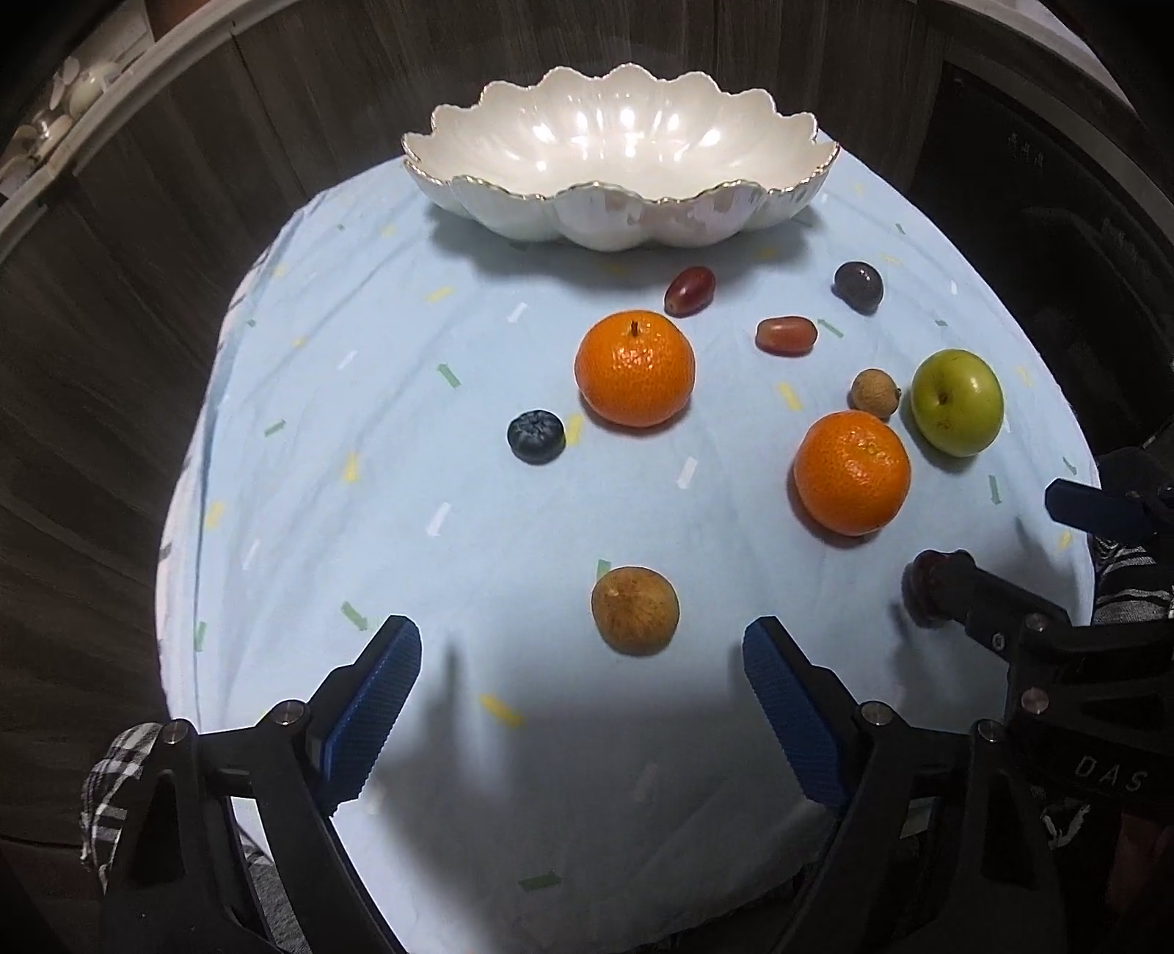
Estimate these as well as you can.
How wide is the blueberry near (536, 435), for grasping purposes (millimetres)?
22 mm
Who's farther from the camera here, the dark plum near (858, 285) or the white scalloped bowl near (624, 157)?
The white scalloped bowl
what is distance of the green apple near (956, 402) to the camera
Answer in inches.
5 in
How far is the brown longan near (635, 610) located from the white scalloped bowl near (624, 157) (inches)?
14 in
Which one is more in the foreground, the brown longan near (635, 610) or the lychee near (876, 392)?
The brown longan
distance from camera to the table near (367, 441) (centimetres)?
19 cm
